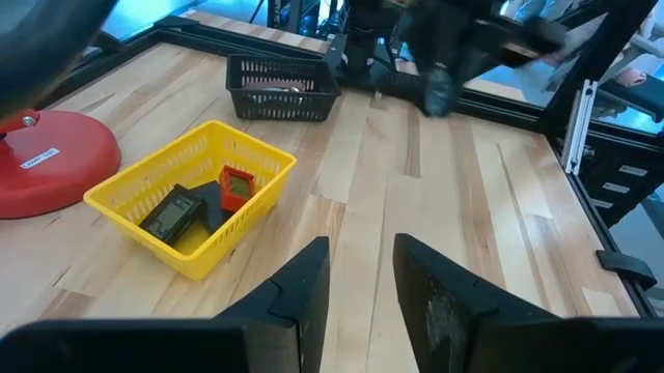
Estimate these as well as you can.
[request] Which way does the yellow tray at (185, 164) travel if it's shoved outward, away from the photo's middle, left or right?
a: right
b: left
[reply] b
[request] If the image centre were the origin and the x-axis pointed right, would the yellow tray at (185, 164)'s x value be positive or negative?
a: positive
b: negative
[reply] b
